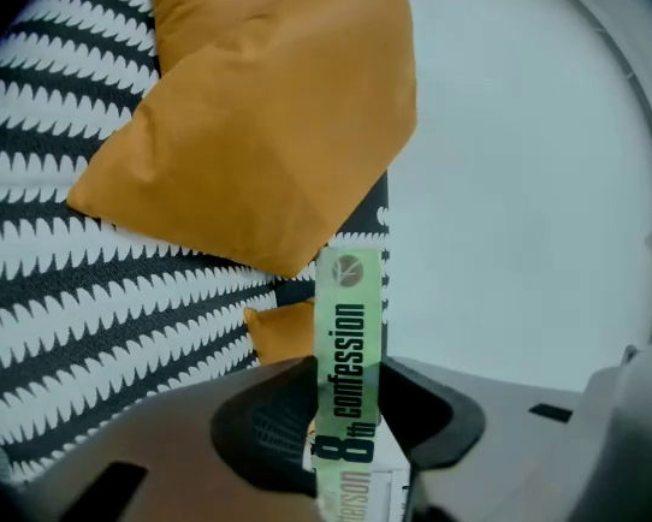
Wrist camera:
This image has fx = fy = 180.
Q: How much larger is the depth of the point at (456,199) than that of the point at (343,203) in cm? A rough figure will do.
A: 7
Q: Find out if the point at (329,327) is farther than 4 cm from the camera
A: yes
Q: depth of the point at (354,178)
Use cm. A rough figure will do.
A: 31
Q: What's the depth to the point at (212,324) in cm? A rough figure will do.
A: 21
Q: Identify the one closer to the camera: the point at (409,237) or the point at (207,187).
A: point at (207,187)
